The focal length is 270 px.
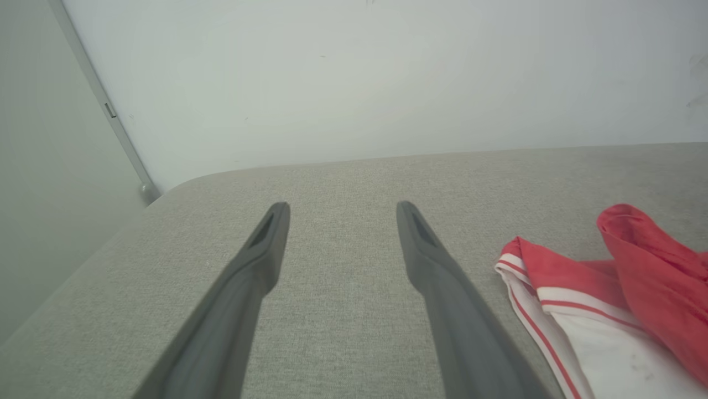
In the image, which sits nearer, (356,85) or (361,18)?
(361,18)

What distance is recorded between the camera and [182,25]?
566 millimetres

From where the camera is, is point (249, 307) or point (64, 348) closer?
point (249, 307)

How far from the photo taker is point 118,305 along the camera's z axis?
0.25m

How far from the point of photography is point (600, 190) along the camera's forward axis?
12.50 inches

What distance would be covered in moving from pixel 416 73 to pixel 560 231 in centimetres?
44.3

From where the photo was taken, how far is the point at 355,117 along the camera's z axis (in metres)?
0.65

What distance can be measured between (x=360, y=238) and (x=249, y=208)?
0.560ft

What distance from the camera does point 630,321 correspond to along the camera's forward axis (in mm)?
169

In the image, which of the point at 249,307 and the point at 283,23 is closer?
the point at 249,307

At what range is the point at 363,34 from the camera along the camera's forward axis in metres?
0.56

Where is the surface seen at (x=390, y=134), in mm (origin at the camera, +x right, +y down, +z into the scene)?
(90, -135, 659)

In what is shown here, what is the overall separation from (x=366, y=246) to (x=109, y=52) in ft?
2.51

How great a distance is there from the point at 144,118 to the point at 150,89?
0.09 meters

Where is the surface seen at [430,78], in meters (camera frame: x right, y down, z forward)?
(0.169, -0.244, 0.592)

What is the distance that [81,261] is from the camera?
565 mm

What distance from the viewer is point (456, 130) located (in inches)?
25.41

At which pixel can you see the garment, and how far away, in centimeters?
(619, 288), 18.3 centimeters
